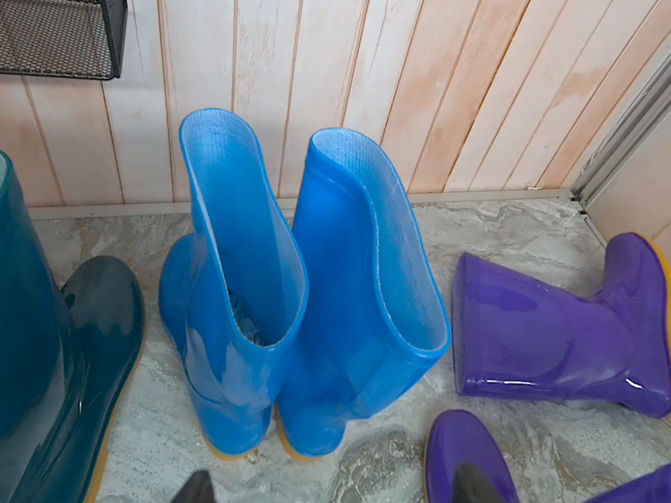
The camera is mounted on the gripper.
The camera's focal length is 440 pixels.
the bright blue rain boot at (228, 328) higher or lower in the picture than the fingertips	higher
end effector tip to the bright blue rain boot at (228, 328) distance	0.13 m
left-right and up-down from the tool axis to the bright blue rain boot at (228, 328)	0.05 m to the left, 0.05 m down
